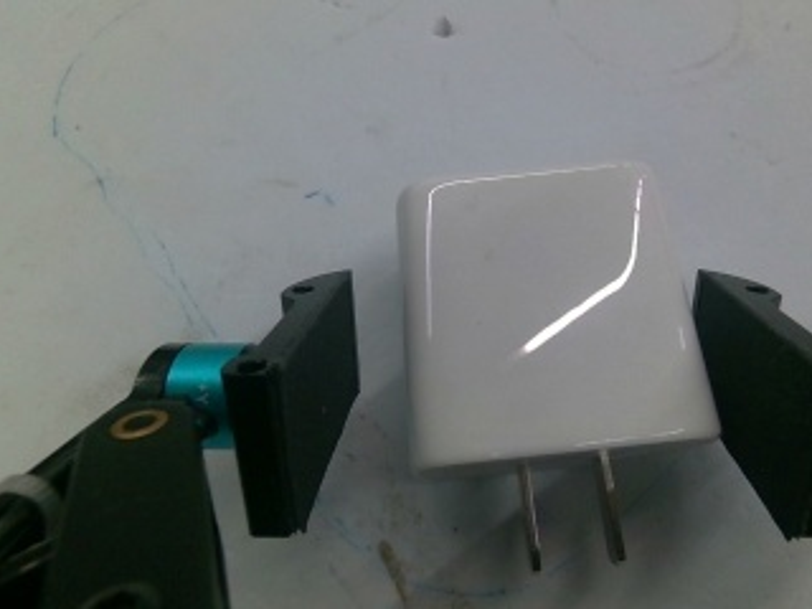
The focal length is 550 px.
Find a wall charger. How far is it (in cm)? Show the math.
Pixel: (551, 315)
Edges: (410, 381), (700, 355)
Size in pixels = sqrt((700 - 410)**2 + (381 - 355)**2) = 291 px
Actual size ~ 4.2 cm
Depth = focal length * actual size / size in pixels = 550 * 4.2 / 291 = 7.9 cm
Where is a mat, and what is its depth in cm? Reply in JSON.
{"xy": [191, 125], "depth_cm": 13.1}
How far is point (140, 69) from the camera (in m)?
0.138
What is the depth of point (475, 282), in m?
0.080
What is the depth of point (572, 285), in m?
0.079
